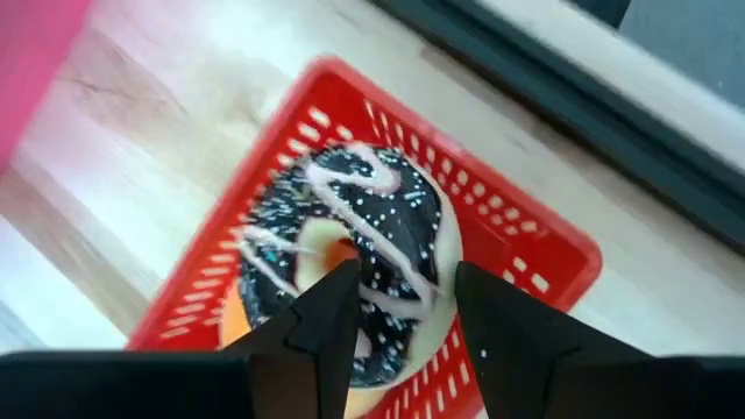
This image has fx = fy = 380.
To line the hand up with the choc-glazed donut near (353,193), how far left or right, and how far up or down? Left by 1.6 cm; up by 2.1 cm.
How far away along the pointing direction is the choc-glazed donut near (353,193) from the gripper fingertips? 1.1 cm.
